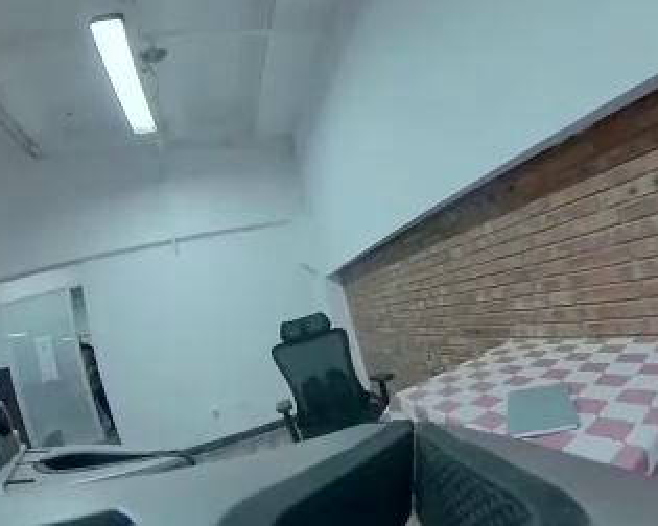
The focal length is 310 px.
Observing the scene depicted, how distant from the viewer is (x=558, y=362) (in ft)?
2.524

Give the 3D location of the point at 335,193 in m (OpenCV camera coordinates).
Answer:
(0.042, -0.586, 2.654)

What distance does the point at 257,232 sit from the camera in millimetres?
3565

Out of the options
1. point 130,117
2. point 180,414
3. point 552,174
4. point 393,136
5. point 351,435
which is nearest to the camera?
point 351,435

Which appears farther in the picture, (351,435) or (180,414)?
(180,414)

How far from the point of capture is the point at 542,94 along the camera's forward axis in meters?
0.730

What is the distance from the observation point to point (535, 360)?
86.4cm

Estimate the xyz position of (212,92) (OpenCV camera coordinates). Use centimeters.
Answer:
(-116.5, -158.6, 284.8)

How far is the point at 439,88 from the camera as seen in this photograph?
1168 mm

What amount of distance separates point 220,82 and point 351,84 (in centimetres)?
144.4

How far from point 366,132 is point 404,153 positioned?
47.4 cm

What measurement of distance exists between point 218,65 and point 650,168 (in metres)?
3.023

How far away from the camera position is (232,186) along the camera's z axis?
359.8 centimetres

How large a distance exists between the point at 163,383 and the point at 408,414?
9.820 ft

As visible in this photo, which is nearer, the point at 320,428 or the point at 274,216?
the point at 320,428

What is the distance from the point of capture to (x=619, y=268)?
702 mm

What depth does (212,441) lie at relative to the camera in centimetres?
308.3

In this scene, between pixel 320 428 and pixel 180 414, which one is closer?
pixel 320 428

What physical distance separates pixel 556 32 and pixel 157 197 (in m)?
3.747

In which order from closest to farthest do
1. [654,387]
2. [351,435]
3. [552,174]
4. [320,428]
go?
[351,435] < [654,387] < [552,174] < [320,428]

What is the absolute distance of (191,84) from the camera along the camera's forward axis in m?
2.662

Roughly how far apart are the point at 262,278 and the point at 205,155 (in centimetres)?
155.9

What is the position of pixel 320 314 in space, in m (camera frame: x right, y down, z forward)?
(-0.066, 0.369, 2.307)
